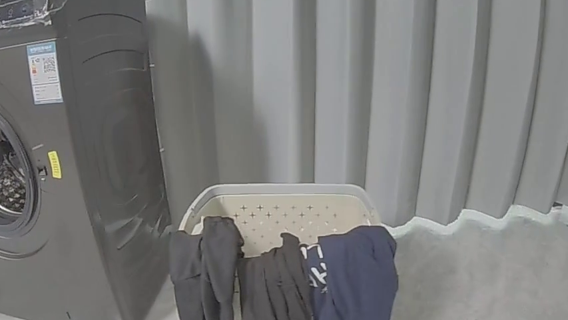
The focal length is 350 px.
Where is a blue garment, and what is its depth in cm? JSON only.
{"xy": [354, 296], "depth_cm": 56.6}
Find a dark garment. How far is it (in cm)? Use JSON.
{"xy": [204, 261], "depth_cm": 55.4}
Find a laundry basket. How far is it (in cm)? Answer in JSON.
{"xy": [266, 211], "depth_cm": 83.6}
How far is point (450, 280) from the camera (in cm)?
98.6
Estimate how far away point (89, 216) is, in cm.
62.8
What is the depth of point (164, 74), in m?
1.047
